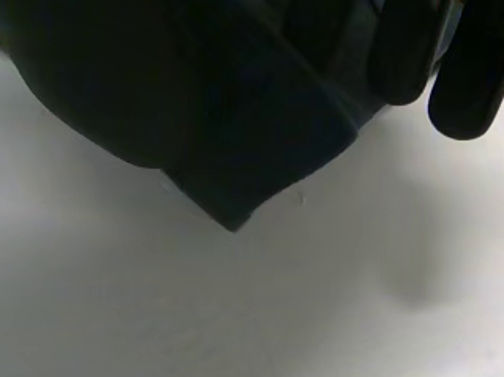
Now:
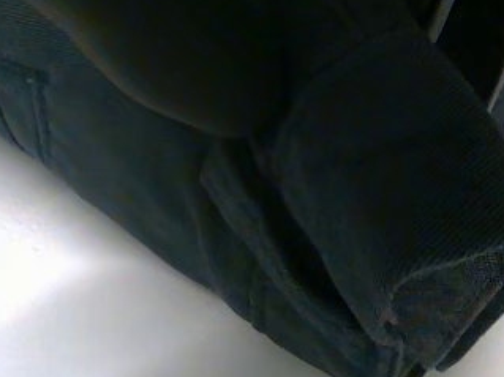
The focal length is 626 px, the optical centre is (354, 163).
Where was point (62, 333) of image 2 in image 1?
out of view
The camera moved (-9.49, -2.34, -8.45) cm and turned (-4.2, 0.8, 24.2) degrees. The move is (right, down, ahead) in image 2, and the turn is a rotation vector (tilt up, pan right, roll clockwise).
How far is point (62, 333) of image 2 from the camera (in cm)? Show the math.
Same point in image 1: out of view, so can't triangulate
Estimated depth ≈ 14.6 cm
